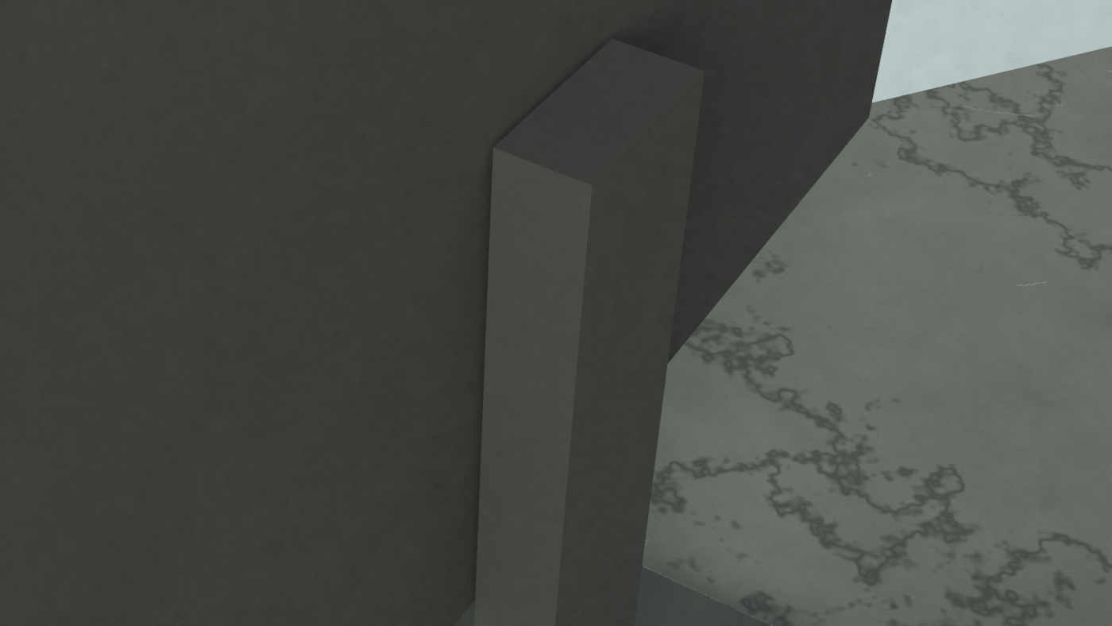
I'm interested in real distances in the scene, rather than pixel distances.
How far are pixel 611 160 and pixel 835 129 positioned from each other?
0.277 metres

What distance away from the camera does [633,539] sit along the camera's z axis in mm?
523

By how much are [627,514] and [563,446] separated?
0.071 metres

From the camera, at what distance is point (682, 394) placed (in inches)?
29.84

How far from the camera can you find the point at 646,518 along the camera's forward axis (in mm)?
528

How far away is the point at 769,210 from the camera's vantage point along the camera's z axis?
622mm

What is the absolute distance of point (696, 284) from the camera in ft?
1.898

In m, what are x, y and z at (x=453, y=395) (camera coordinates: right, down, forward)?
(-0.025, 0.020, 0.437)

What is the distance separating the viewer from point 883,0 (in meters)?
0.654

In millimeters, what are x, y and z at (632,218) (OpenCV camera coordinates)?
(18, -22, 423)

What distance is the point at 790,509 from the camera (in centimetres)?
71.1

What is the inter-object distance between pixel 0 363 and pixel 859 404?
0.528 meters

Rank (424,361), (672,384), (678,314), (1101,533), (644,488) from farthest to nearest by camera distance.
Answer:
(672,384) → (1101,533) → (678,314) → (644,488) → (424,361)

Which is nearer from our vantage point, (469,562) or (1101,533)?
(469,562)

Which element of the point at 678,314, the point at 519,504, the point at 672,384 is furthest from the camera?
the point at 672,384

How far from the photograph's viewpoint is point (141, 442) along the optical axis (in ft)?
1.051

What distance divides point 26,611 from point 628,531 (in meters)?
0.236

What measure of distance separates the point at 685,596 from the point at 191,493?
34.5 cm

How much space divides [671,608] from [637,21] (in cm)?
27.1

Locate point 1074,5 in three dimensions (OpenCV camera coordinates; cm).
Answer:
(76.3, -45.2, 268.0)

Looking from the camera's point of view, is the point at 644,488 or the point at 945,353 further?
the point at 945,353

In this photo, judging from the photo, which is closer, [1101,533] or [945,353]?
[1101,533]

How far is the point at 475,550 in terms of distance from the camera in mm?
489
